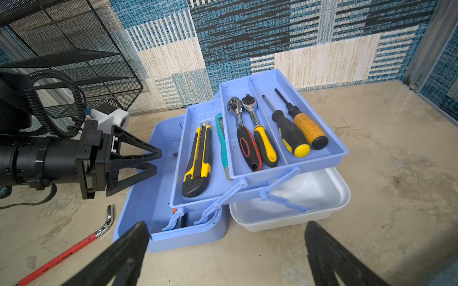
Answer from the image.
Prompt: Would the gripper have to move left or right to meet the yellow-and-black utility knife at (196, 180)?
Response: left

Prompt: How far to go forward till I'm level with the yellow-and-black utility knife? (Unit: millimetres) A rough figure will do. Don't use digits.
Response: one hundred nineteen millimetres

